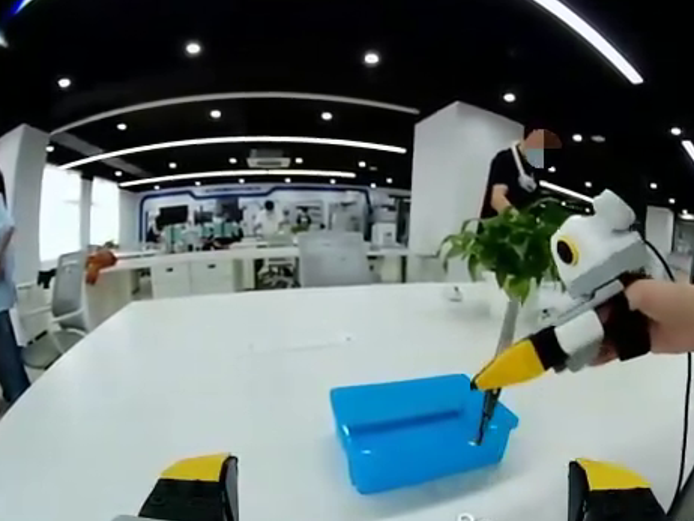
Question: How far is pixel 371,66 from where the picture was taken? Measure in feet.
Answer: Estimated at 9.5 ft.

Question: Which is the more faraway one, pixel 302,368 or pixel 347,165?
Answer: Pixel 347,165 is farther.

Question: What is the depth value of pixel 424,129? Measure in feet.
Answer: Close to 12.4 ft.

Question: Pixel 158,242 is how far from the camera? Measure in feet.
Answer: I'd estimate 16.5 ft.

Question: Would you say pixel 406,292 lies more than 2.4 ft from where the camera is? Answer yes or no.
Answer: yes

